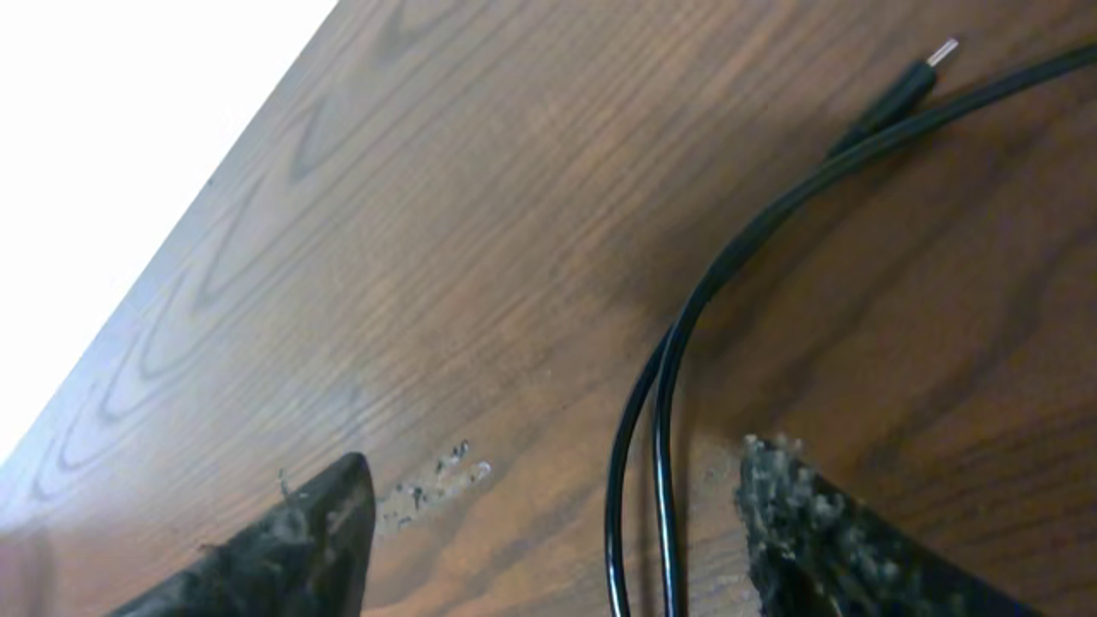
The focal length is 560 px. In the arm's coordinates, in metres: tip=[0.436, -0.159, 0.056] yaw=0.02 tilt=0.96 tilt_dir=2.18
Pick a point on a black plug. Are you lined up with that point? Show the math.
Black plug: at (916, 83)
Where the gripper would land if it went straight down: (696, 504)
Gap right in the picture ~ 0.065 m
Gap up in the picture ~ 0.094 m
Picture right, in the arm's axes = (cos(yaw), sin(yaw)) = (cos(0.02), sin(0.02)) = (1.000, 0.020)
Picture up, in the arm's axes = (-sin(yaw), cos(yaw)) = (-0.020, 1.000)
Move = gap right * picture right + gap up * picture up = 0.065 * (1.000, 0.020) + 0.094 * (-0.020, 1.000) = (0.063, 0.095) m
Target = tip + move = (0.436, -0.159) + (0.063, 0.095) = (0.499, -0.064) m
Length of the move = sqrt(0.063**2 + 0.095**2) = 0.114 m
Lined up (within 0.02 m)? 0.114 >= 0.02, so no
